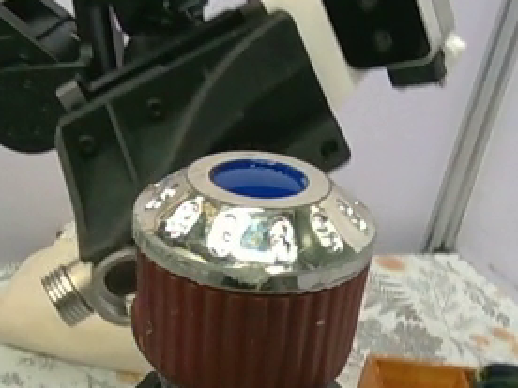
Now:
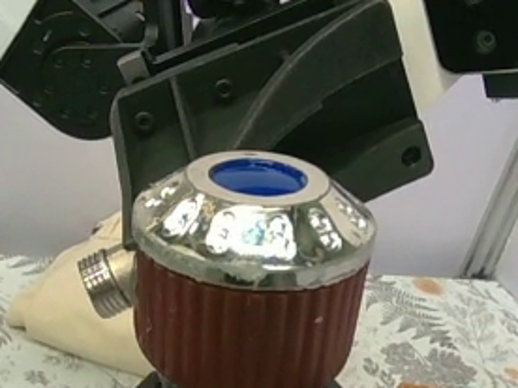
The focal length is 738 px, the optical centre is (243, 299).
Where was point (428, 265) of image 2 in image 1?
[389, 243]
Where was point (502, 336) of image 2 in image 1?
[465, 305]
